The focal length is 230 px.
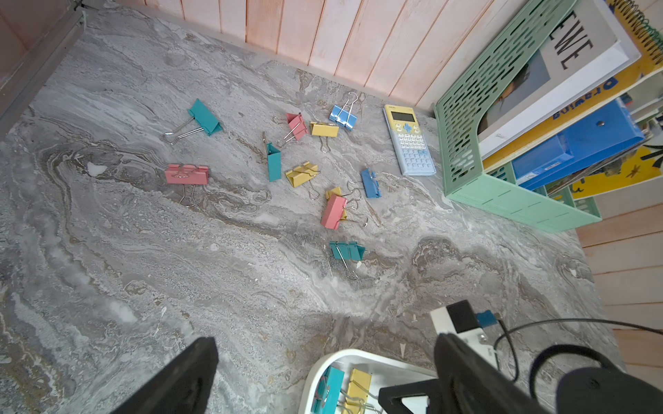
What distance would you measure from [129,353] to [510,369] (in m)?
0.554

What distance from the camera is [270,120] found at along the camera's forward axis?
1.366ft

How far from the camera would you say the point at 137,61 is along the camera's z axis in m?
0.378

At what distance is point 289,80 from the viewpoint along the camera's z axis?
46.3cm

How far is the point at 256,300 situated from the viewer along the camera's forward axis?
0.308 meters

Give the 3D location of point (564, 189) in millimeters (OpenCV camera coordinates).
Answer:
(502, -44, 487)

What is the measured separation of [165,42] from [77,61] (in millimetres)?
127

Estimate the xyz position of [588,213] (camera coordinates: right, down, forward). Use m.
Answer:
(0.541, 0.002, 0.476)

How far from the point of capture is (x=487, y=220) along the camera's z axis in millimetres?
499

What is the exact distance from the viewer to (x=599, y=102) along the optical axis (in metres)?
0.334

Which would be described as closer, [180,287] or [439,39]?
[180,287]

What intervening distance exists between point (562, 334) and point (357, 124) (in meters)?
0.561

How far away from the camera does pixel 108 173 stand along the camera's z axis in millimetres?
307

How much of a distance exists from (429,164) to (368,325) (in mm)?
321

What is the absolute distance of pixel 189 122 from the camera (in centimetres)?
36.8

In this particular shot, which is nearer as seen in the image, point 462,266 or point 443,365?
point 443,365

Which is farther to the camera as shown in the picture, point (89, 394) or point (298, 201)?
point (298, 201)

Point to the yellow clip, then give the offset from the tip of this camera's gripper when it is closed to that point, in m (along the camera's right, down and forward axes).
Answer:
[358,385], offset (0.041, 0.154, 0.196)
